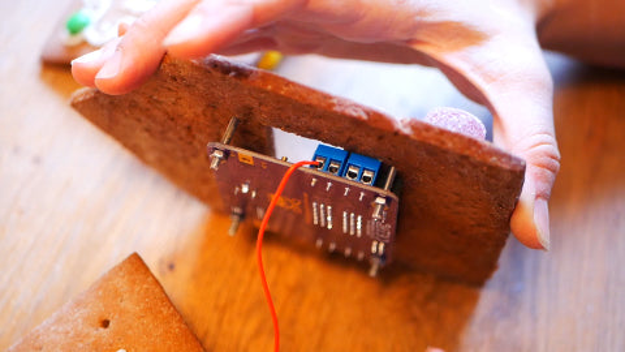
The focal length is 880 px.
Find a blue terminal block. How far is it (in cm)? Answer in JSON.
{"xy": [362, 168], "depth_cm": 26.0}
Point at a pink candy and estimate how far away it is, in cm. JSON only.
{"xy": [456, 121], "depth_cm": 26.4}
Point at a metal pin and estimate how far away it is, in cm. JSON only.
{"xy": [380, 198], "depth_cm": 25.8}
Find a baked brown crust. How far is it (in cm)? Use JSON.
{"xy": [419, 154], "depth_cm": 24.7}
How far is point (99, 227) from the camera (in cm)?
32.2
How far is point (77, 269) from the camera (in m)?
0.314
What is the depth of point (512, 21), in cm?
29.0
